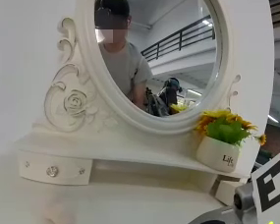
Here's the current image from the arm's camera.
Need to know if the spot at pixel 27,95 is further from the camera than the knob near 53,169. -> Yes.
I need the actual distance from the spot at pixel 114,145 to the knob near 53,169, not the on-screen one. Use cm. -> 18.7 centimetres.
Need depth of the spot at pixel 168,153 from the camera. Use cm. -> 45.8 centimetres.
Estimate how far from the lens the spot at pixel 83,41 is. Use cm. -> 37.3 centimetres.
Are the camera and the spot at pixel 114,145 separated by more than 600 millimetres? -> No.
